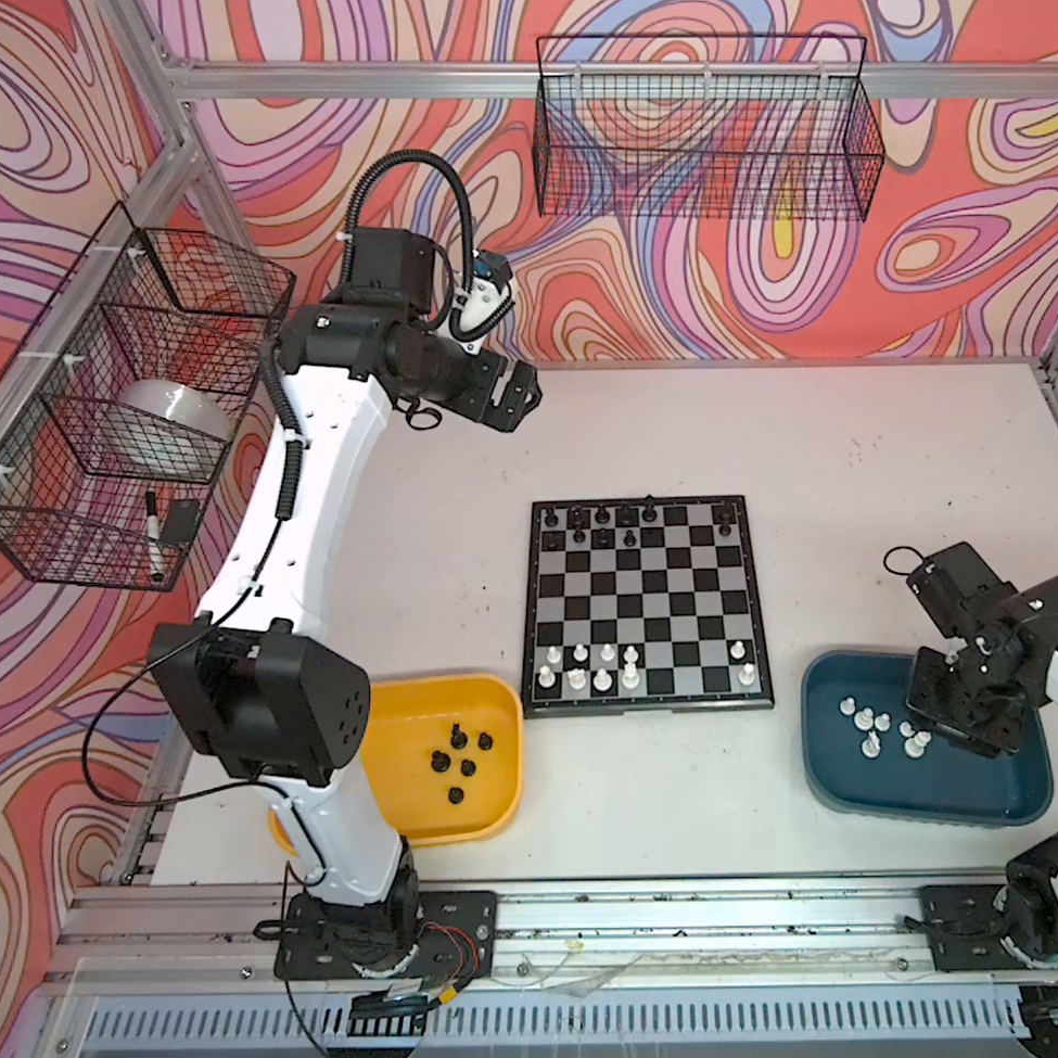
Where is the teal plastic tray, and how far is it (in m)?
(863, 761), 0.857 m
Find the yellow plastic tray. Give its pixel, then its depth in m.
(446, 754), 0.850 m
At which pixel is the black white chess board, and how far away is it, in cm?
(635, 604), 95.6 cm
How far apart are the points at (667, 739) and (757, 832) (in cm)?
13.1
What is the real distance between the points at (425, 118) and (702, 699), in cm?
76.4
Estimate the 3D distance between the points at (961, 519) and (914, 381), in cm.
29.2
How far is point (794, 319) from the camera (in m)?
1.227
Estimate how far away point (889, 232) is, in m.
1.119
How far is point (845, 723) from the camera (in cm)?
88.2
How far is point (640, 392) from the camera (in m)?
1.267
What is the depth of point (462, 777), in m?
0.839
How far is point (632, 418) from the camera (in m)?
1.266
